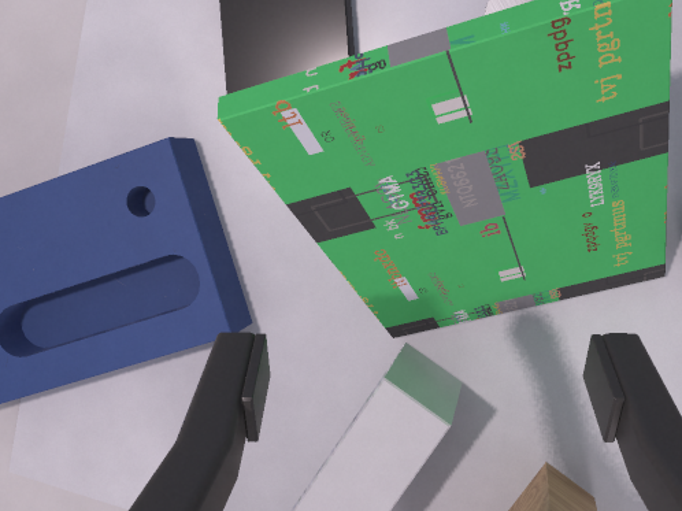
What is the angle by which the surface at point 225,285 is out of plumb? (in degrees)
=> 0
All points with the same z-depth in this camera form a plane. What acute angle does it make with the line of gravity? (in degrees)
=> 74
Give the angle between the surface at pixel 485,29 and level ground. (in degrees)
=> 36
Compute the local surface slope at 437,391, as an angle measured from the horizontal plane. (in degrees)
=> 90
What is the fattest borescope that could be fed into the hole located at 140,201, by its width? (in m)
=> 0.015
